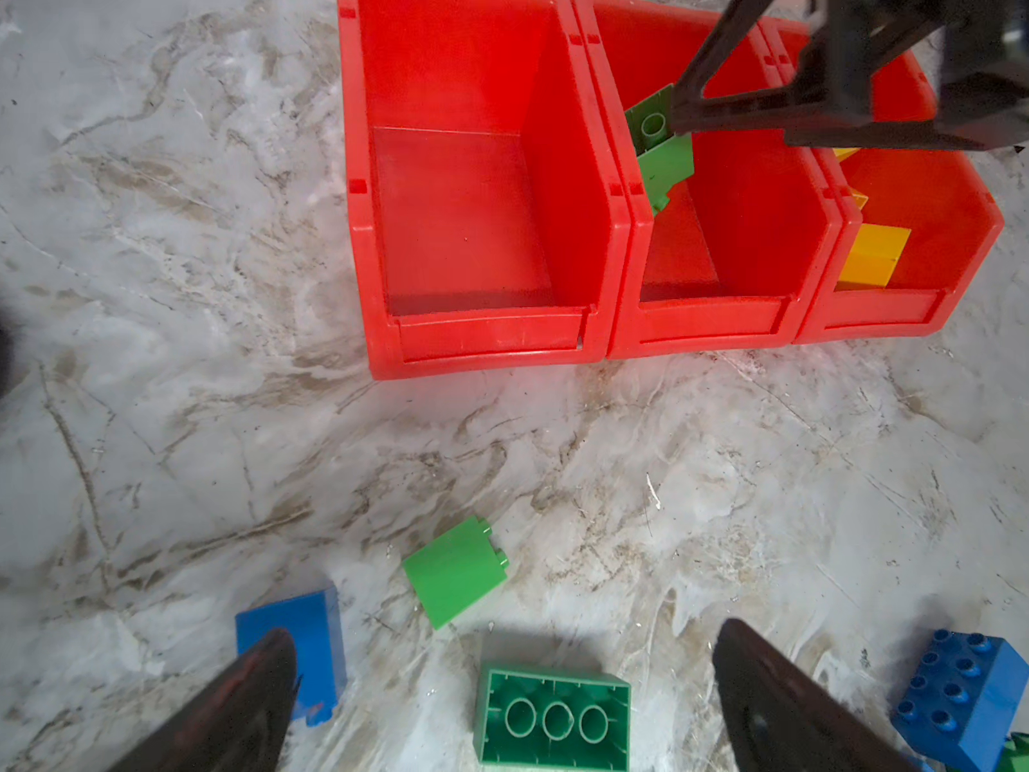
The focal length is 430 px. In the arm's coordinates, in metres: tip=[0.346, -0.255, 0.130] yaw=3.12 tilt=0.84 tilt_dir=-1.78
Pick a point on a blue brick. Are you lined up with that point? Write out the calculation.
Blue brick: at (307, 615)
Going straight down, the gripper lands at: (450, 618)
Error right in the picture ≈ -0.056 m
Error up in the picture ≈ 0.004 m
Picture right, in the arm's axes = (cos(yaw), sin(yaw)) = (cos(3.12), sin(3.12)) = (-1.000, 0.022)
Picture up, in the arm's axes = (-sin(yaw), cos(yaw)) = (-0.022, -1.000)
Move = error right × picture right + error up × picture up = -0.056 × (-1.000, 0.022) + 0.004 × (-0.022, -1.000) = (0.056, -0.005) m
New position = tip + move = (0.346, -0.255) + (0.056, -0.005) = (0.402, -0.260) m
Distance to move = √(0.056² + (-0.005)²) = 0.056 m
Lined up (within 0.02 m)? 0.056 ≥ 0.02, so no
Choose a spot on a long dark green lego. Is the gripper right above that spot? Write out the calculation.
Long dark green lego: at (552, 719)
Going straight down, the gripper lands at: (450, 618)
Error right in the picture ≈ 0.045 m
Error up in the picture ≈ -0.038 m
Picture right, in the arm's axes = (cos(yaw), sin(yaw)) = (cos(3.12), sin(3.12)) = (-1.000, 0.022)
Picture up, in the arm's axes = (-sin(yaw), cos(yaw)) = (-0.022, -1.000)
Move = error right × picture right + error up × picture up = 0.045 × (-1.000, 0.022) + (-0.038) × (-0.022, -1.000) = (-0.044, 0.039) m
New position = tip + move = (0.346, -0.255) + (-0.044, 0.039) = (0.302, -0.216) m
Distance to move = √((-0.044)² + 0.039²) = 0.059 m
Lined up (within 0.02 m)? 0.059 ≥ 0.02, so no
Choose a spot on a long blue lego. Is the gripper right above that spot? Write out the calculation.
Long blue lego: at (959, 703)
Going straight down, the gripper lands at: (450, 618)
Error right in the picture ≈ 0.254 m
Error up in the picture ≈ -0.041 m
Picture right, in the arm's axes = (cos(yaw), sin(yaw)) = (cos(3.12), sin(3.12)) = (-1.000, 0.022)
Picture up, in the arm's axes = (-sin(yaw), cos(yaw)) = (-0.022, -1.000)
Move = error right × picture right + error up × picture up = 0.254 × (-1.000, 0.022) + (-0.041) × (-0.022, -1.000) = (-0.253, 0.047) m
New position = tip + move = (0.346, -0.255) + (-0.253, 0.047) = (0.093, -0.208) m
Distance to move = √((-0.253)² + 0.047²) = 0.257 m
Lined up (within 0.02 m)? 0.257 ≥ 0.02, so no
